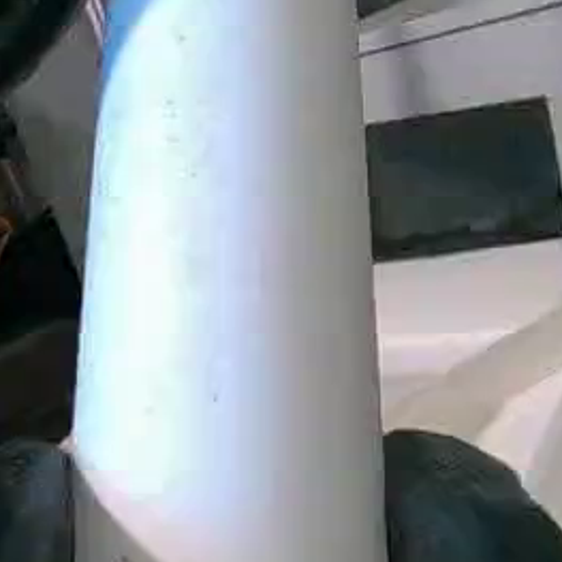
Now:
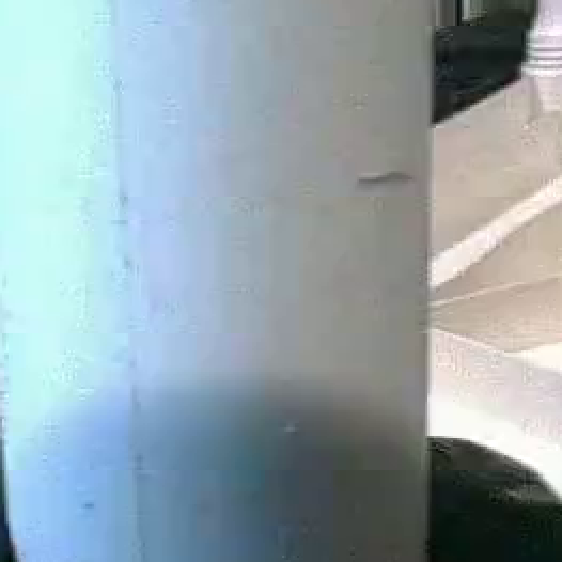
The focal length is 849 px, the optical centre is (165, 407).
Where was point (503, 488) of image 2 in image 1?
on the gripper
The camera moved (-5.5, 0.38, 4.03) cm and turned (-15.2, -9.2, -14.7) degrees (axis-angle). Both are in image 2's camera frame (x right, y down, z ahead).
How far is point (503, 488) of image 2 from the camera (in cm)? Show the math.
Same point in image 1: it moves with the camera, so can't triangulate
Estimated depth ≈ 8.6 cm
